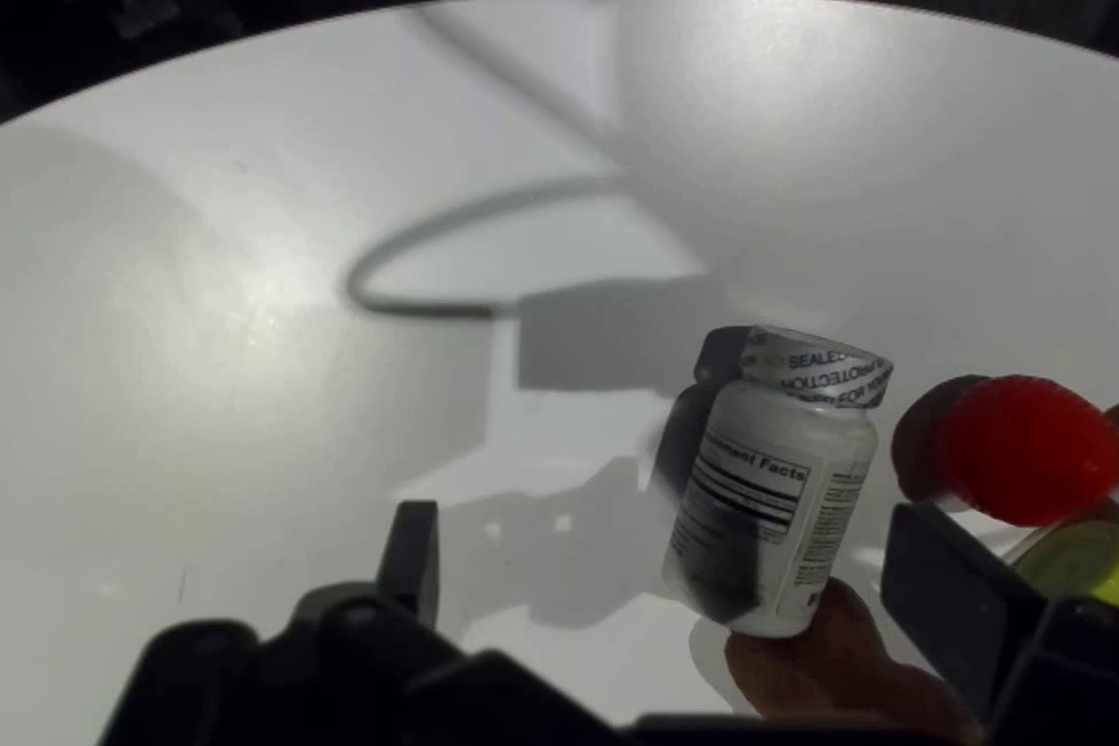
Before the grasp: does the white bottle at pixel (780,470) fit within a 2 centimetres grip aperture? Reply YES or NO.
NO.
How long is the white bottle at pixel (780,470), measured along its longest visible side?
Approx. 8.5 centimetres.
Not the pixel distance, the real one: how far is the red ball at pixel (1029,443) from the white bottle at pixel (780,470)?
Approx. 6.9 centimetres.
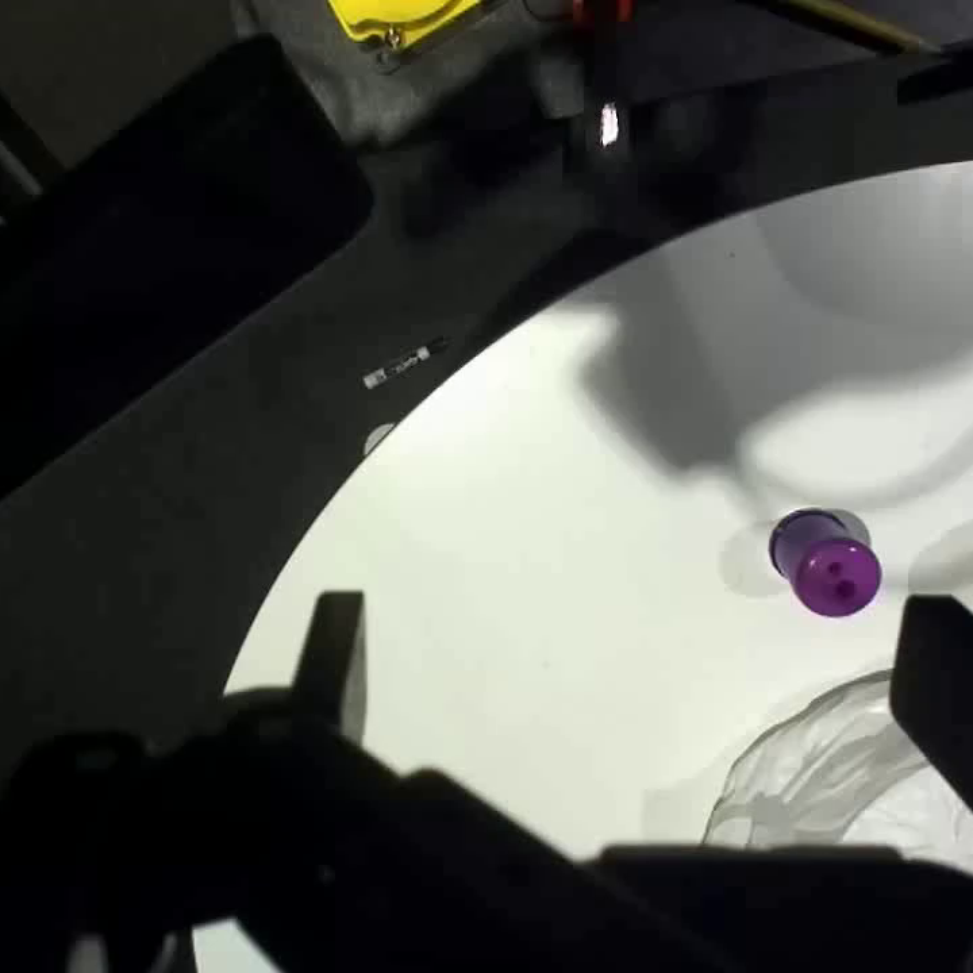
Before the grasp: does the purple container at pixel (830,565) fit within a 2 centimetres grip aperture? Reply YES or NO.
NO.
